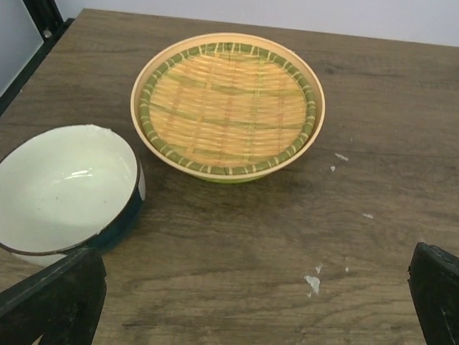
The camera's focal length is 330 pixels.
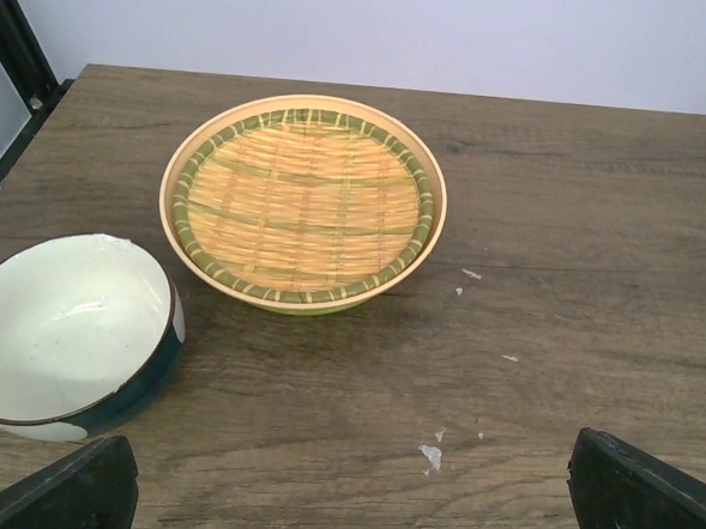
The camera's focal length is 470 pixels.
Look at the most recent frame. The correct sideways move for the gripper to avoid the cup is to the right.
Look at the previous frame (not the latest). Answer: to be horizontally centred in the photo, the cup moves right.
